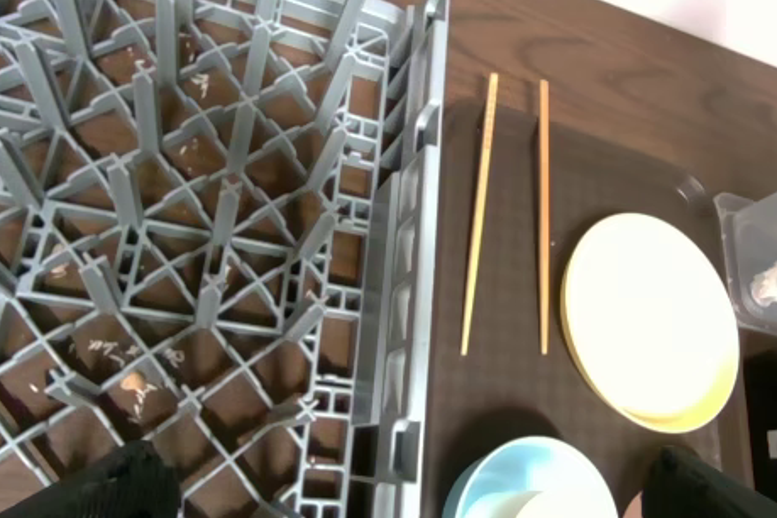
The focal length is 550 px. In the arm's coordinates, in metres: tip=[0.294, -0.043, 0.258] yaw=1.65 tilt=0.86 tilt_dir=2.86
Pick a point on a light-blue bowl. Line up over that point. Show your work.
Light-blue bowl: at (534, 464)
Where the gripper would land: (237, 469)
Error right in the picture ≈ 0.185 m
Error up in the picture ≈ 0.005 m
Picture right, in the arm's axes = (cos(yaw), sin(yaw)) = (cos(1.65), sin(1.65)) = (-0.079, 0.997)
Picture up, in the arm's axes = (-sin(yaw), cos(yaw)) = (-0.997, -0.079)
Move = error right × picture right + error up × picture up = 0.185 × (-0.079, 0.997) + 0.005 × (-0.997, -0.079) = (-0.020, 0.184) m
Goal = tip + move = (0.294, -0.043) + (-0.020, 0.184) = (0.274, 0.141) m
Length of the move = √((-0.020)² + 0.184²) = 0.185 m
Lined up before moving (within 0.02 m)? 0.185 ≥ 0.02, so no
